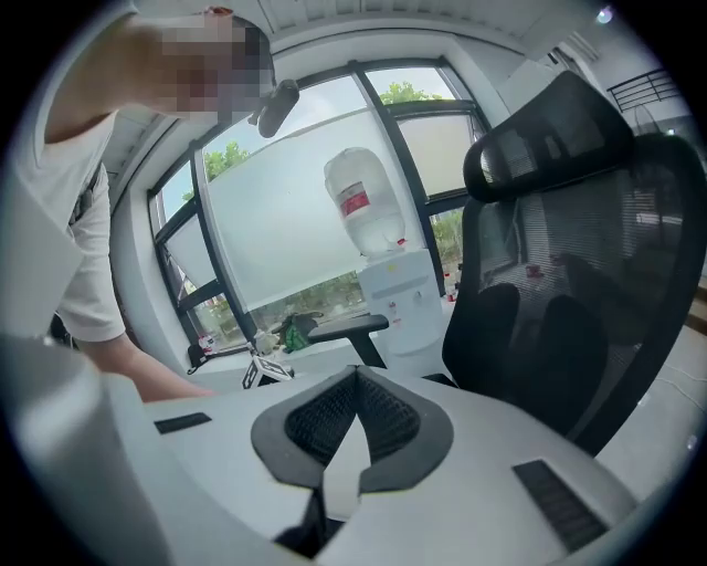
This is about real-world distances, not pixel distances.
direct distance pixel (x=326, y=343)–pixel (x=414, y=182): 131.2 centimeters.
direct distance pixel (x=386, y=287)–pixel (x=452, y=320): 27.7 centimeters.
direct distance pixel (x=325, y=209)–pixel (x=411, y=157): 74.3 centimeters.
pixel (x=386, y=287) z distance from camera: 64.1 centimeters.
